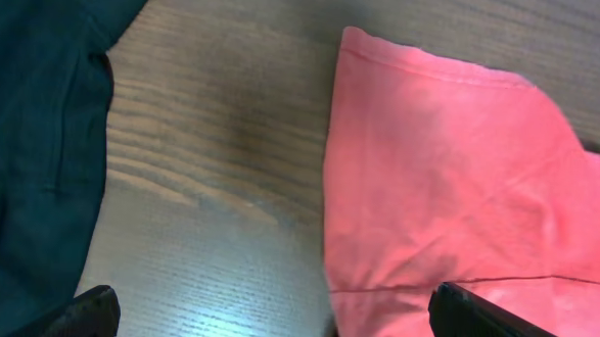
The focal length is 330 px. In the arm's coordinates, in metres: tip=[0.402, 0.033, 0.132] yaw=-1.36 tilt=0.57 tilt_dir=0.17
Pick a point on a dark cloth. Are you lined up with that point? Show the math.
Dark cloth: pixel (7, 153)
Spot straight below the gripper: (268, 255)
Offset right in the picture ≈ -0.187 m
Offset up in the picture ≈ 0.070 m
Picture right, in the arm's axes = (cos(yaw), sin(yaw)) = (cos(-1.36), sin(-1.36)) = (0.209, -0.978)
Picture up, in the arm's axes = (-sin(yaw), cos(yaw)) = (0.978, 0.209)
Move = offset right × picture right + offset up × picture up = -0.187 × (0.209, -0.978) + 0.070 × (0.978, 0.209) = (0.029, 0.198) m
New position = tip + move = (0.402, 0.033) + (0.029, 0.198) = (0.431, 0.231) m
Length of the move = √(0.029² + 0.198²) = 0.200 m
Lined up (within 0.02 m)? 0.200 ≥ 0.02, so no
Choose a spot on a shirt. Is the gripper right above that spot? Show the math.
Shirt: pixel (436, 175)
Spot straight below the gripper: (268, 255)
Offset right in the picture ≈ 0.124 m
Offset up in the picture ≈ 0.059 m
Picture right, in the arm's axes = (cos(yaw), sin(yaw)) = (cos(-1.36), sin(-1.36)) = (0.209, -0.978)
Picture up, in the arm's axes = (-sin(yaw), cos(yaw)) = (0.978, 0.209)
Move = offset right × picture right + offset up × picture up = 0.124 × (0.209, -0.978) + 0.059 × (0.978, 0.209) = (0.084, -0.109) m
New position = tip + move = (0.402, 0.033) + (0.084, -0.109) = (0.486, -0.076) m
Length of the move = √(0.084² + (-0.109)²) = 0.138 m
Lined up (within 0.02 m)? 0.138 ≥ 0.02, so no
